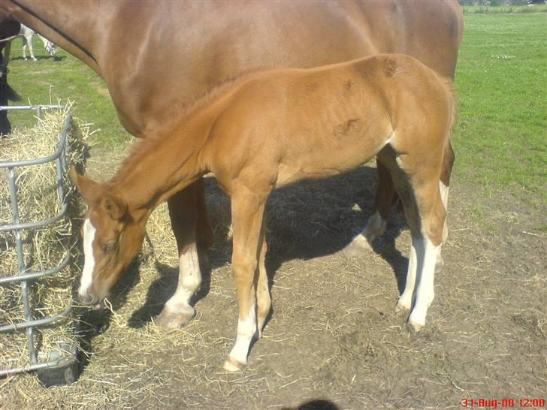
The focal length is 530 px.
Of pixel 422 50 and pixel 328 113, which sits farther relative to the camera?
pixel 422 50

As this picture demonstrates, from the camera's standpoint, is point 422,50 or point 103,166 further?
point 103,166

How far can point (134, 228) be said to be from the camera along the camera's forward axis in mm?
2758

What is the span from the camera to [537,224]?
473cm

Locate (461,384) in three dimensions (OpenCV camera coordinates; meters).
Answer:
(1.01, 0.96, 2.84)

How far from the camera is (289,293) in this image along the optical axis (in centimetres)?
383

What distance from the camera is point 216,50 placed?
3.29 m

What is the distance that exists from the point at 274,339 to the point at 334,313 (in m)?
0.48

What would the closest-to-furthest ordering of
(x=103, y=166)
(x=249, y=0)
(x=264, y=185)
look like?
1. (x=264, y=185)
2. (x=249, y=0)
3. (x=103, y=166)

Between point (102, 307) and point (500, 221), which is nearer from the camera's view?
point (102, 307)

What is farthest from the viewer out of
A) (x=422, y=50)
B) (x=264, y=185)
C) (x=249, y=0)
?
(x=422, y=50)

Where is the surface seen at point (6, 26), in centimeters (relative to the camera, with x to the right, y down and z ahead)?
(-177, -118, 351)

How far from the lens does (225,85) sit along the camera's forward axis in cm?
292

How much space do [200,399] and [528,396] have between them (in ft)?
5.59

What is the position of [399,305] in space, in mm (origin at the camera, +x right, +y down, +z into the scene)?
(845, 673, 3553)

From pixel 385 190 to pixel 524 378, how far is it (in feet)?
6.62

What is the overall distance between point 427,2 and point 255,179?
2378 millimetres

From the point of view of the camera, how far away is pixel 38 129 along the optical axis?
12.0ft

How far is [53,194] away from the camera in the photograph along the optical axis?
2.96 m

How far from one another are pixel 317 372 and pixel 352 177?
340 centimetres

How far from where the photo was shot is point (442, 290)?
3.78 meters

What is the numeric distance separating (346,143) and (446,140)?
0.71 meters

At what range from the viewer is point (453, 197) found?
5387mm
